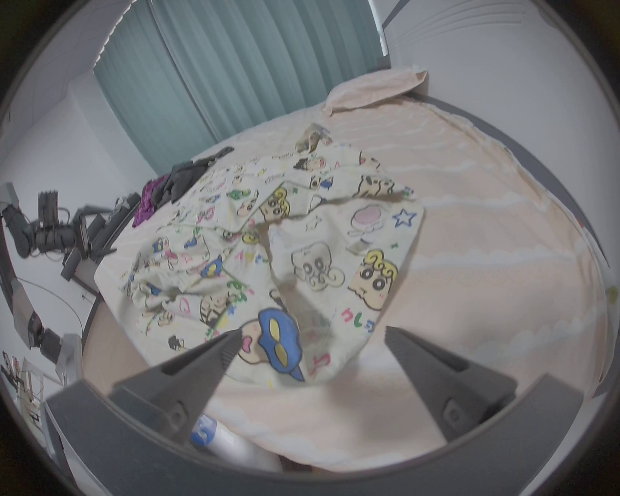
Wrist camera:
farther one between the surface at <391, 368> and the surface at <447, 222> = the surface at <447, 222>
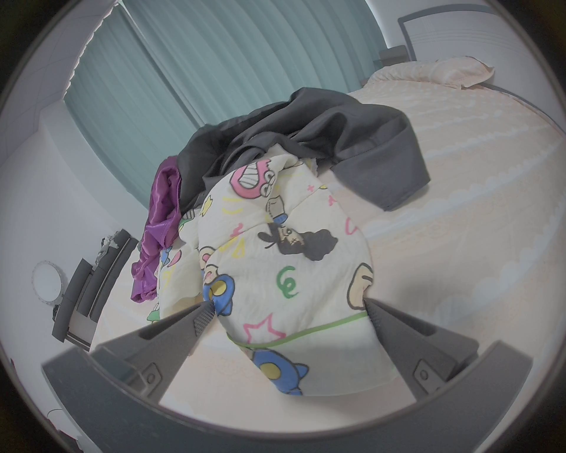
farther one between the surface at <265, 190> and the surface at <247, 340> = the surface at <265, 190>
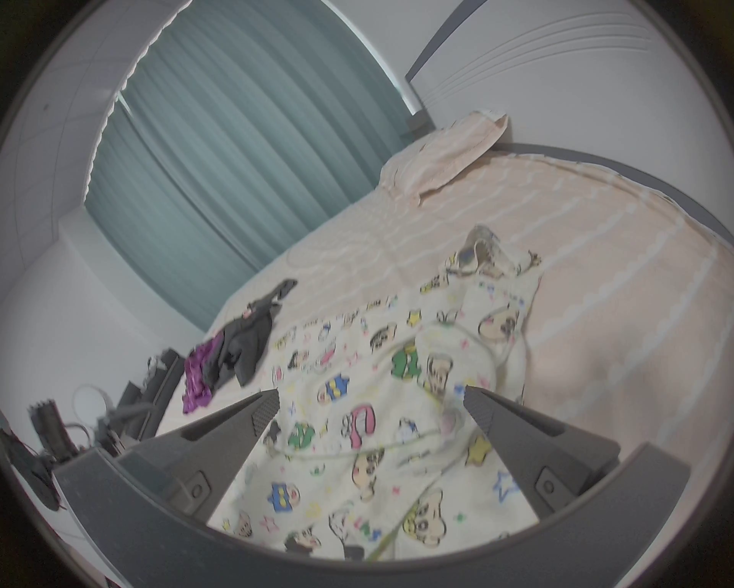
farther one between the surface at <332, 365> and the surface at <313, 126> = the surface at <313, 126>
